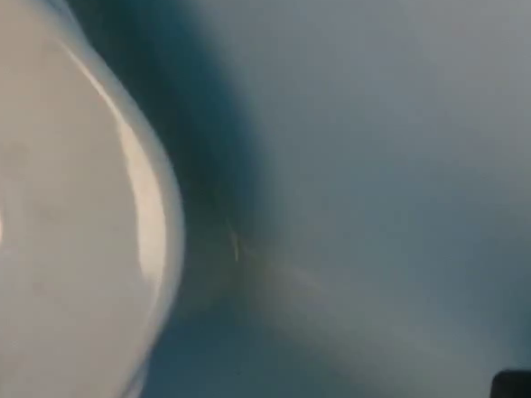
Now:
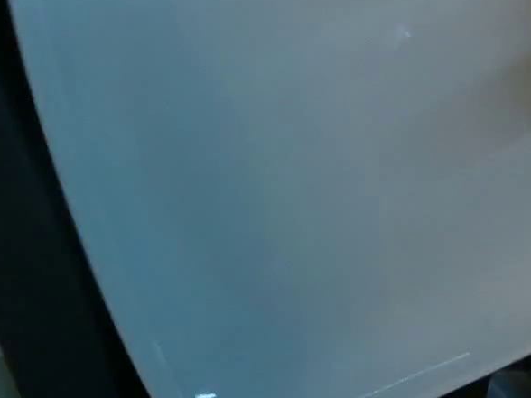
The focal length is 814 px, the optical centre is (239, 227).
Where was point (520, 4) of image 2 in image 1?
out of view
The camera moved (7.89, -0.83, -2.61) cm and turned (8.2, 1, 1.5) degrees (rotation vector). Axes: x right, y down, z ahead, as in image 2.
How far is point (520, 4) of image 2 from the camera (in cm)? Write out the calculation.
Match in image 1: out of view, so can't triangulate
Depth ≈ 31.8 cm
